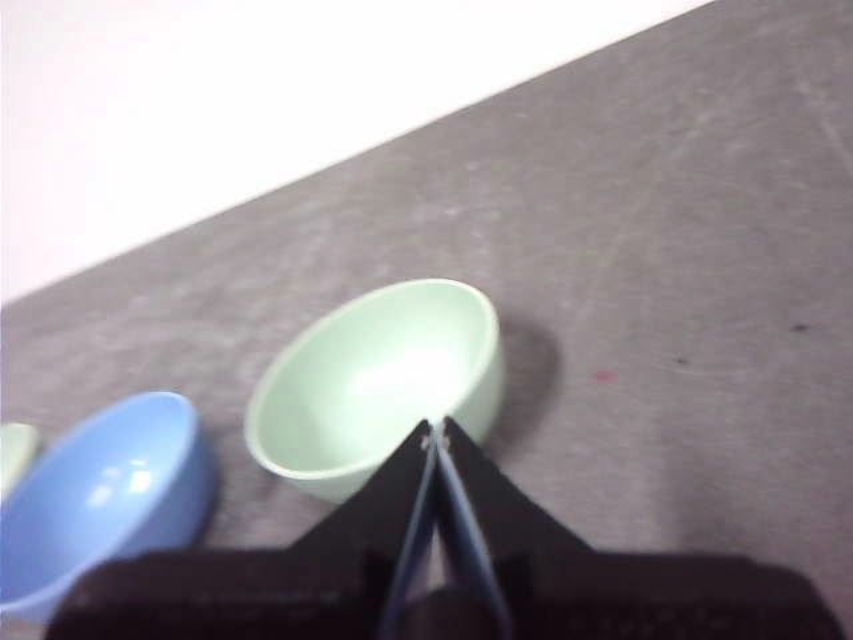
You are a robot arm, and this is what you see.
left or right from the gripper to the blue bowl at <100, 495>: left
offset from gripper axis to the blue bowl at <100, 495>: 213 millimeters to the left, then 171 millimeters down
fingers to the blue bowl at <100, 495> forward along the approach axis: 202 millimeters
